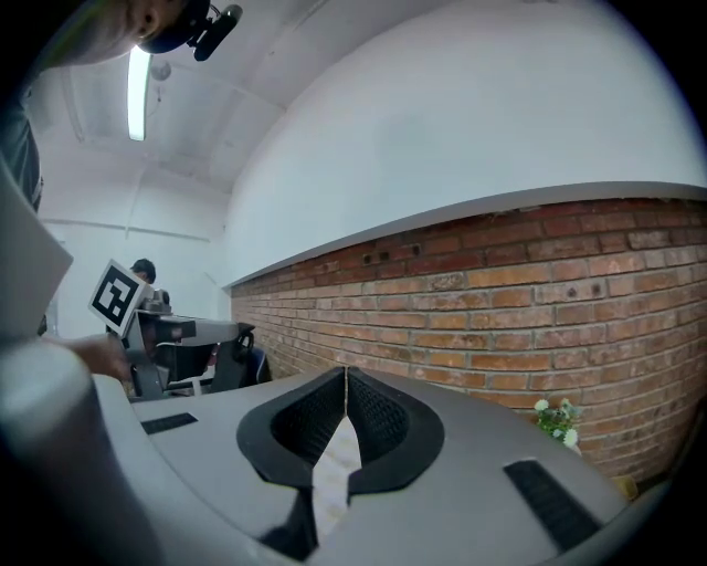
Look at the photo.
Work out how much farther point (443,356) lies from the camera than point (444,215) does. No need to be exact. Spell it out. Six centimetres.
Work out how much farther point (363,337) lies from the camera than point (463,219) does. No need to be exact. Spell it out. Twenty-two centimetres.
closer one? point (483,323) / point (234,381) Point (483,323).
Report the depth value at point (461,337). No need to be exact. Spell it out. Forty-three centimetres.
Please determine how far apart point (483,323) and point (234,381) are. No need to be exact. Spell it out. Ninety-four centimetres.
